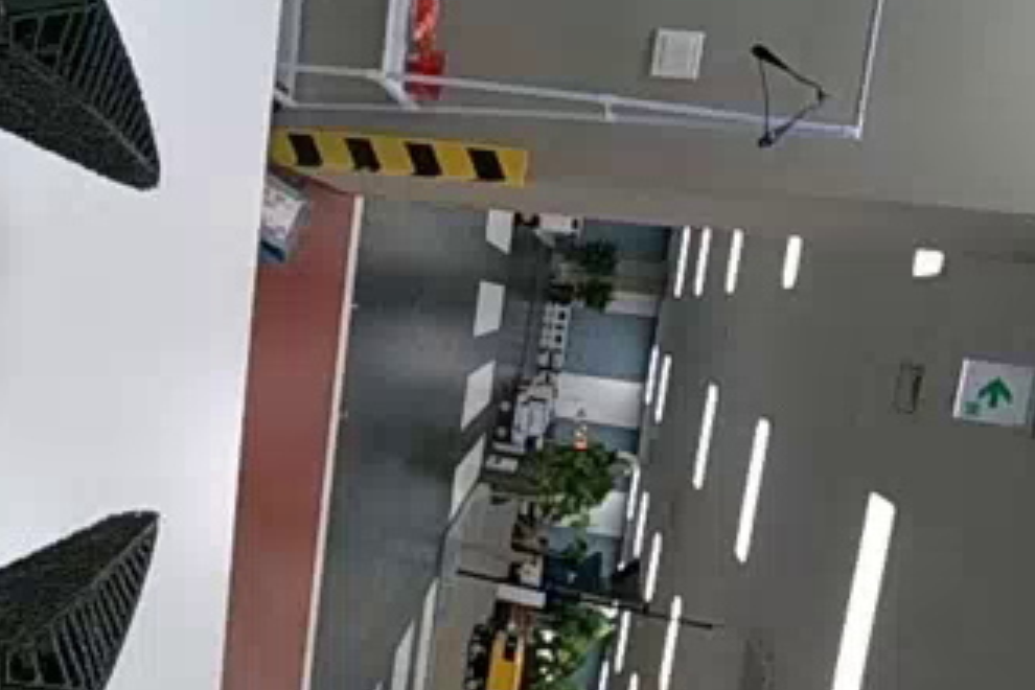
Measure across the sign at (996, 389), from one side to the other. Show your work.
Actual size ≈ 21.7 cm
Opposite edges: (991, 424), (1001, 365)
Size in the image = √((1001 - 991)² + (424 - 365)²) = 60 px
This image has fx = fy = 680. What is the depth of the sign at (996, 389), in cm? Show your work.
Distance from the camera = focal length · actual size / size in the image = 680 · 21.7 / 60 = 245.9 cm
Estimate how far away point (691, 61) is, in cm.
177.4
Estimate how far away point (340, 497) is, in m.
3.473
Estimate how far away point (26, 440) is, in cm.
27.6
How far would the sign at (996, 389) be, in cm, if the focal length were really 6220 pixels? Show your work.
Distance from the camera = focal length · actual size / size in the image = 6220 · 21.7 / 60 = 2249.6 cm
